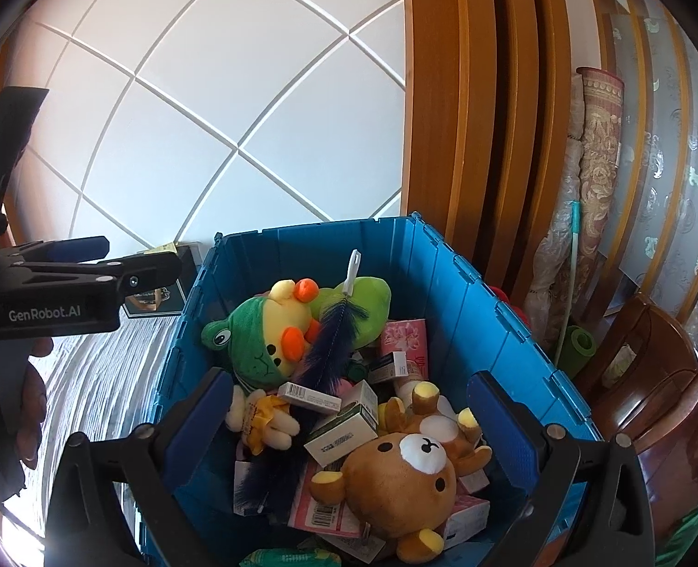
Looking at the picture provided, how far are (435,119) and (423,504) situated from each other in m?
0.714

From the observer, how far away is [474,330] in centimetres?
36.4

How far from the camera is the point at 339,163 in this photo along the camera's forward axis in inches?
28.34

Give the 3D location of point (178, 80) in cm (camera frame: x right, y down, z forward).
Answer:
(-45.0, -54.4, 50.4)

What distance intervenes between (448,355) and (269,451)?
1.016 feet

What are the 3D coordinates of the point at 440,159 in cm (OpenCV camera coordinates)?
(22.7, -30.8, 63.2)

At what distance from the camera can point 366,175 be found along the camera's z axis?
74.9 centimetres

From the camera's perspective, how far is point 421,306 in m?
0.529

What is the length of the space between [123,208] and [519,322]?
1026 millimetres

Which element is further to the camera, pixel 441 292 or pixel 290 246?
pixel 290 246

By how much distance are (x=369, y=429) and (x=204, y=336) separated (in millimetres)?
214

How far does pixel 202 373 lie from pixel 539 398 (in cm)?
38.1

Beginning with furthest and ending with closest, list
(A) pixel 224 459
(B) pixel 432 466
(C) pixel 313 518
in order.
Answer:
(A) pixel 224 459 → (C) pixel 313 518 → (B) pixel 432 466

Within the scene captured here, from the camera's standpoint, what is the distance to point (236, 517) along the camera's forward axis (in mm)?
233

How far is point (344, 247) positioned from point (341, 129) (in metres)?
0.345

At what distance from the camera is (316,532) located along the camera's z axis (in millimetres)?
218

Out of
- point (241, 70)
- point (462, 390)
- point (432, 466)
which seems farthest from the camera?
point (241, 70)

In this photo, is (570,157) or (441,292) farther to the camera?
(570,157)

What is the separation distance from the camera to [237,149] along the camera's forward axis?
0.654m

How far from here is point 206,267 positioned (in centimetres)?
39.8

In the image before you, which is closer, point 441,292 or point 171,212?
point 441,292

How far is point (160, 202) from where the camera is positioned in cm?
68.6

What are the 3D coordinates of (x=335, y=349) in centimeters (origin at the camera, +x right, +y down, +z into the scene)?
(-1.8, 8.9, 37.7)
